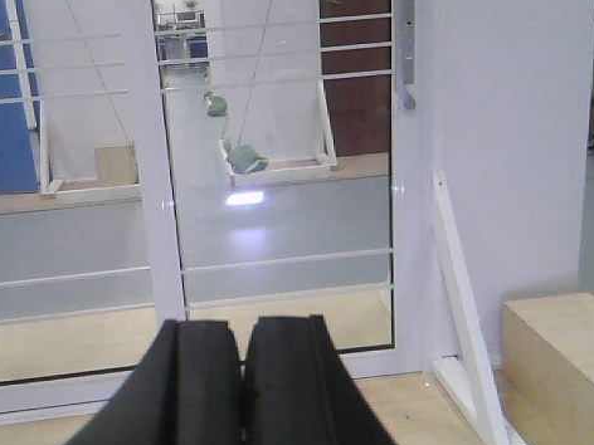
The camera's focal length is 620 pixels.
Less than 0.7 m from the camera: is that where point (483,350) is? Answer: No
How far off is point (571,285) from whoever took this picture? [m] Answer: 1.76
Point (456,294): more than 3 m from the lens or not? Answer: No
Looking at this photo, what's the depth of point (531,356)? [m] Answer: 1.61
